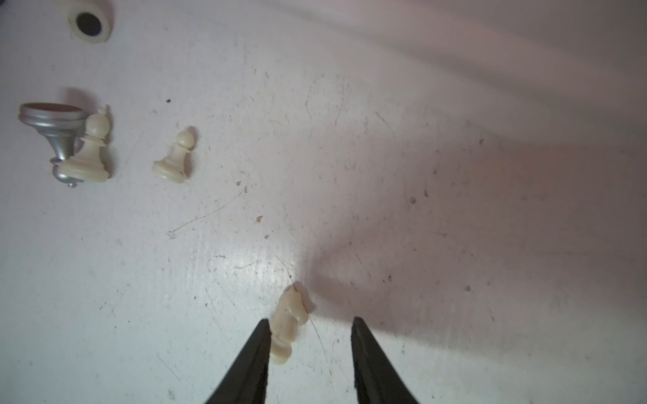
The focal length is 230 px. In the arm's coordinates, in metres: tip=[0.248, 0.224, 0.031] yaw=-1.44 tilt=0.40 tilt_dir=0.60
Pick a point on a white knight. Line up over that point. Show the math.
White knight: at (290, 323)
Spot straight below the gripper: (323, 297)
Gap right in the image ~ -0.015 m
Gap up in the image ~ -0.010 m
Image right, in the arm's axes = (cos(yaw), sin(yaw)) = (cos(-1.44), sin(-1.44)) = (0.130, -0.991)
Image up, in the arm's axes = (-sin(yaw), cos(yaw)) = (0.991, 0.130)
Move = gap right * image right + gap up * image up = -0.015 * (0.130, -0.991) + (-0.010) * (0.991, 0.130) = (-0.012, 0.014) m
Target = tip + move = (0.248, 0.224) + (-0.012, 0.014) = (0.236, 0.238) m
Distance to move = sqrt((-0.012)**2 + 0.014**2) = 0.018 m
Lined up before moving (within 0.02 m)? 0.018 < 0.02, so yes
